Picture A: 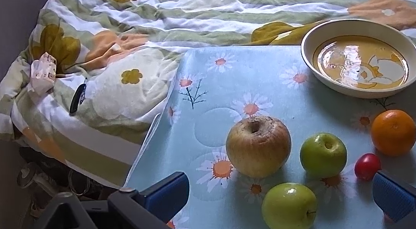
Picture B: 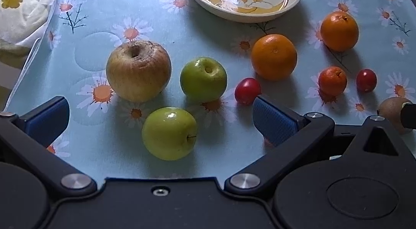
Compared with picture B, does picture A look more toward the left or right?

left

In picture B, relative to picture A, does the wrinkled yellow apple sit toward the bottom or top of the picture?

top

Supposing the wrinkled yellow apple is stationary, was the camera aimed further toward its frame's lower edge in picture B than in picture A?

yes

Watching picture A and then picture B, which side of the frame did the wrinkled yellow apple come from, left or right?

right

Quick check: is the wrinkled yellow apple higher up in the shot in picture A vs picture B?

no

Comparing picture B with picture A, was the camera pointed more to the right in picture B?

yes

